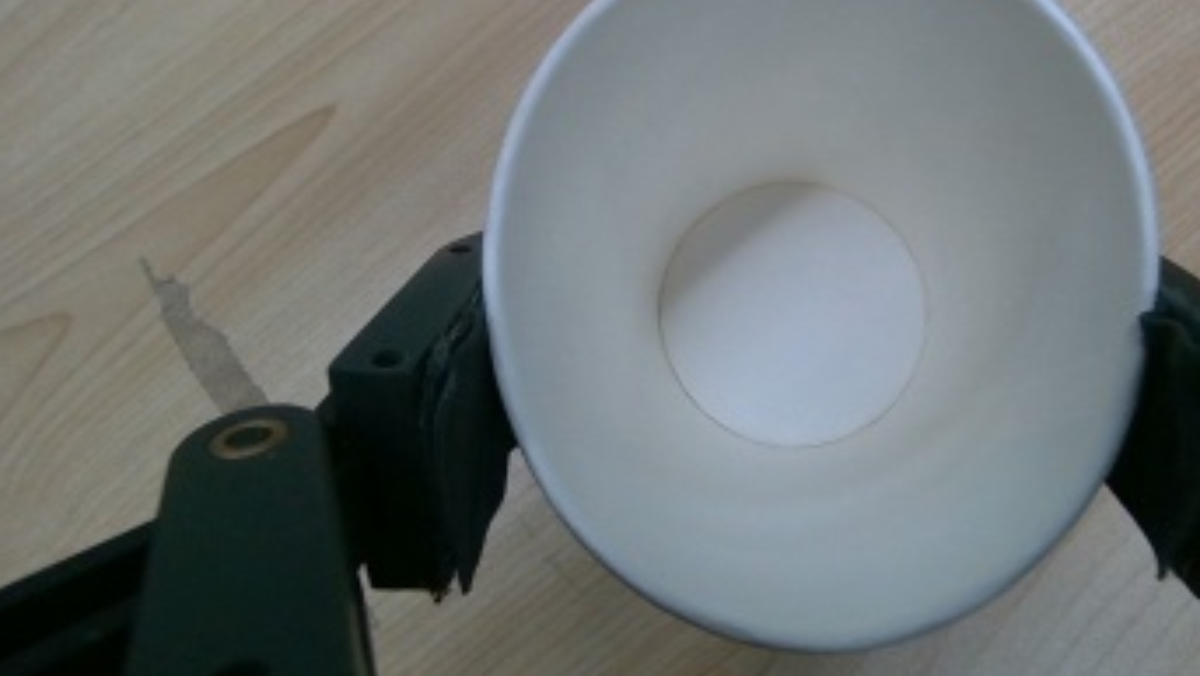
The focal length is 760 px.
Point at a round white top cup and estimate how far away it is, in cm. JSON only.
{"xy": [820, 243], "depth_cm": 14.3}
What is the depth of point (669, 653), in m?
0.146
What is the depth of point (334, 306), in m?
0.161
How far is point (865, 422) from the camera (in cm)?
13.2
